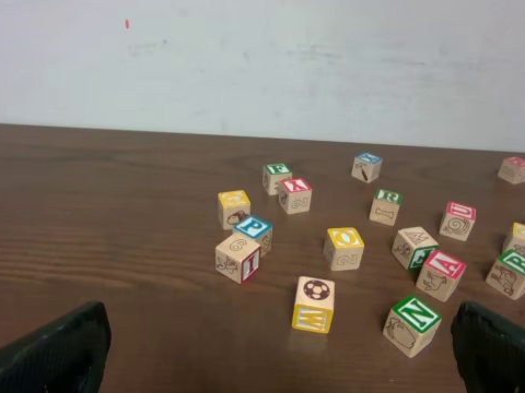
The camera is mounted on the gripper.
If a second camera were placed far out along the first camera's view direction, facing back at it, which object would it see as closer, the pale block near <412, 322> or the plain-sided block near <386, 205>?
the plain-sided block
Suppose a depth sensor read the plain-sided block near <386, 205> as exactly as far away as the pale block near <412, 322>, and the reading for the pale block near <412, 322> was accurate. Was the reading for the plain-sided block near <386, 205> too high or too low?
too low
For a grab at the centre of this view, which way would the grab be too far relative to the plain-sided block near <386, 205>, right or left?
left
